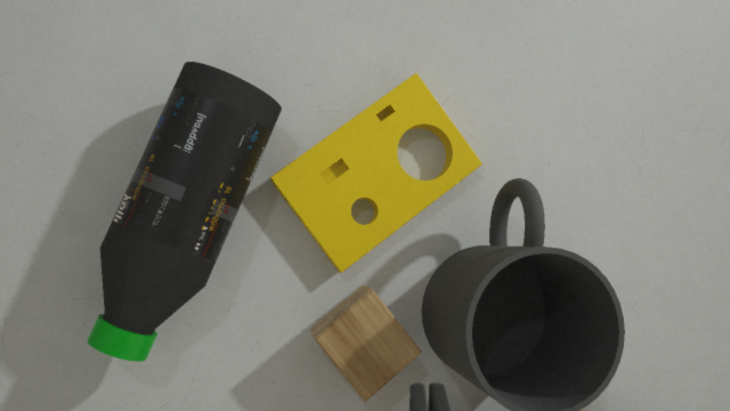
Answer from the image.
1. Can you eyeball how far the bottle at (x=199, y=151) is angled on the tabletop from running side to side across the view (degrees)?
68
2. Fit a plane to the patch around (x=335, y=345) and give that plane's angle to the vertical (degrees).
90
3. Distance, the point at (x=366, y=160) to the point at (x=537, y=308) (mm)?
140
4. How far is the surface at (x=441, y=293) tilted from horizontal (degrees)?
90
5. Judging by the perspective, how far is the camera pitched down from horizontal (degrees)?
80
